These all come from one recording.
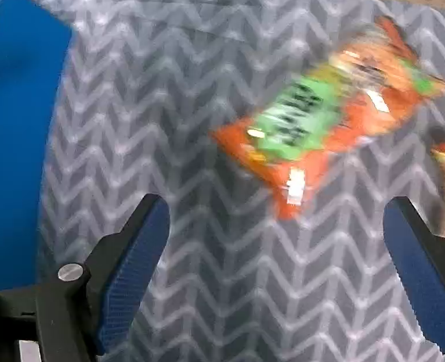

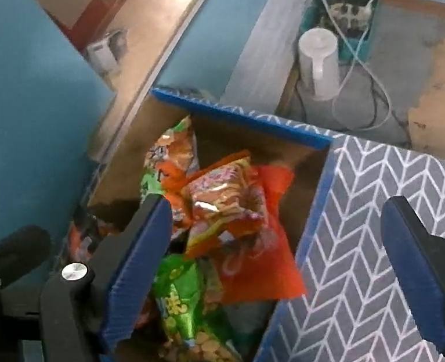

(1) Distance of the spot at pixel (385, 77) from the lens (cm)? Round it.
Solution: 117 cm
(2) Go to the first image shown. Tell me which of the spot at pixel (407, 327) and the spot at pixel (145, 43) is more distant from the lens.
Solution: The spot at pixel (145, 43)
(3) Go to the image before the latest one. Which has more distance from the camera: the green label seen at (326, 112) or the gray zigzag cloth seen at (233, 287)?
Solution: The gray zigzag cloth
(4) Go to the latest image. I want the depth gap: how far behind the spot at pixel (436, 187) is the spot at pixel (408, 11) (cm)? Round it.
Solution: 84 cm
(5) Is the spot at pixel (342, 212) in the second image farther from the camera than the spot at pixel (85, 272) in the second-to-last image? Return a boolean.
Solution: True
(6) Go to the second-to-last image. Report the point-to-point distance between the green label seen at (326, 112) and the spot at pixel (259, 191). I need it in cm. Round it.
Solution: 7 cm
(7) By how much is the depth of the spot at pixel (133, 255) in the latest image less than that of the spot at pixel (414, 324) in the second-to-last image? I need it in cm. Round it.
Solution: 13 cm
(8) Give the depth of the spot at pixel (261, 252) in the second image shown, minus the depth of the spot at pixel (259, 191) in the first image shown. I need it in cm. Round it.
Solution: 5 cm
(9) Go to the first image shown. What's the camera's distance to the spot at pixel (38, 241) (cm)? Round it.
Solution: 31 cm
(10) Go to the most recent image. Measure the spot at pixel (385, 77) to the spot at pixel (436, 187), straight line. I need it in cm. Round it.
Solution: 95 cm
